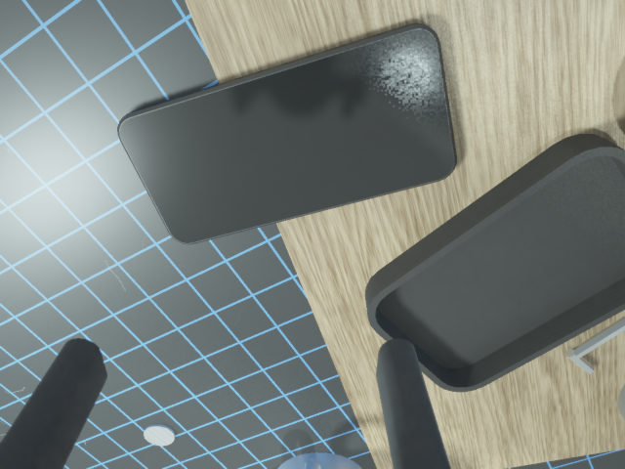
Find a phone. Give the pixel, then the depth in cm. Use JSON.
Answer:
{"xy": [297, 137], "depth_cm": 21.7}

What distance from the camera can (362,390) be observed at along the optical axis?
12.43 inches

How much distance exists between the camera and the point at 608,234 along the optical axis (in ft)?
0.81

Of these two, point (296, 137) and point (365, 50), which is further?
point (296, 137)

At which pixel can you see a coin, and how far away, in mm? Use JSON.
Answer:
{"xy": [159, 435], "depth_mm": 341}

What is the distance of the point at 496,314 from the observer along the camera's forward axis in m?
0.28

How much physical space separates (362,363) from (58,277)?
7.73 inches

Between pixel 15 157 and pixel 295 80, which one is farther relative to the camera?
pixel 15 157

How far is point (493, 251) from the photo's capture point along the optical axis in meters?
0.25

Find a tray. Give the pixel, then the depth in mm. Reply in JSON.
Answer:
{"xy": [512, 269], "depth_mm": 259}

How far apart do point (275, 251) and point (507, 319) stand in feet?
0.48

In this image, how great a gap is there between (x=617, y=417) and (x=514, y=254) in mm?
174

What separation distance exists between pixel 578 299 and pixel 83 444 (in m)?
0.36

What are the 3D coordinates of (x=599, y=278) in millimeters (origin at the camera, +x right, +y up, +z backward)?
(164, -25, -261)

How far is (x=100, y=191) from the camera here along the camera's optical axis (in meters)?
0.24

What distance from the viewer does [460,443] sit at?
1.125ft

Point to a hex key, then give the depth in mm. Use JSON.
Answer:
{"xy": [593, 344], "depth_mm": 283}

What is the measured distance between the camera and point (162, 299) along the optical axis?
278mm

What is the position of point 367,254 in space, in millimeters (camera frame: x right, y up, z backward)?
(31, -11, -259)

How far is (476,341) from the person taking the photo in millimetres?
287

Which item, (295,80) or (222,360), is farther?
(222,360)
